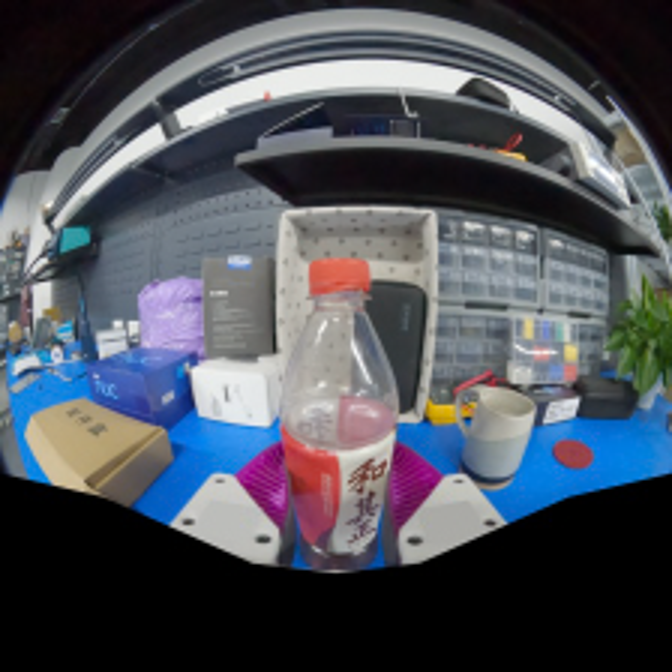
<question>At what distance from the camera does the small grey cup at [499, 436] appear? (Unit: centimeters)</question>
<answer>22 centimeters</answer>
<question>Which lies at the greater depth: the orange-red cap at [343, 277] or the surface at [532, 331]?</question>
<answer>the surface at [532, 331]</answer>
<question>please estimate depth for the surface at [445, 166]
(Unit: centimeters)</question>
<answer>37 centimeters</answer>
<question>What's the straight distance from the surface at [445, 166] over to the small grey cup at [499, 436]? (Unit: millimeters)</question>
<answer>432 millimeters</answer>
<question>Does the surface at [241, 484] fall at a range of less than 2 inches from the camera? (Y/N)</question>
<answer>N</answer>
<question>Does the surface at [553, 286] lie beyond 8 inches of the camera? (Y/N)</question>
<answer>Y</answer>
